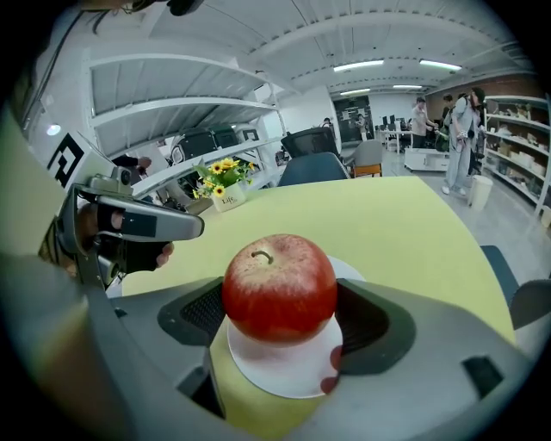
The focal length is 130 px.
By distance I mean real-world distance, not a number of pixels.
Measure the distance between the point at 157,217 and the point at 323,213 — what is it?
27.0 centimetres

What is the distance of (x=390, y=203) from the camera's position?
0.223 m

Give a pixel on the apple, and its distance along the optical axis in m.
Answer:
(279, 288), 0.056 m

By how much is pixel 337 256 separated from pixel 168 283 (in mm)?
333

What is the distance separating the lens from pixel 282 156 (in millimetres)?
5221

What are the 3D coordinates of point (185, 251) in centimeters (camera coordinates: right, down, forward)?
(-25.1, 9.6, 30.0)

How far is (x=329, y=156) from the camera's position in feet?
2.117

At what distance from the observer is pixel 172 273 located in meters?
0.236

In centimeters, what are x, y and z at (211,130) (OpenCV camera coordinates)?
(-57.5, -73.2, 91.5)

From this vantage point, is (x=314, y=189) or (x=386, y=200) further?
(x=314, y=189)

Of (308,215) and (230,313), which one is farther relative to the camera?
(308,215)

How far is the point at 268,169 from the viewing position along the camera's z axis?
2103 millimetres

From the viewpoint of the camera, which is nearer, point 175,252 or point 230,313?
point 230,313

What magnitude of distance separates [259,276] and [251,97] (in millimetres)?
2513

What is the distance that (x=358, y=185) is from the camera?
0.328 meters

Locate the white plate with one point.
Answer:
(281, 369)

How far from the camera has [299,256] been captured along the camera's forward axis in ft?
0.224

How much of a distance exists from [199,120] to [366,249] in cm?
158.0

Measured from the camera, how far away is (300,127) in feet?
15.085
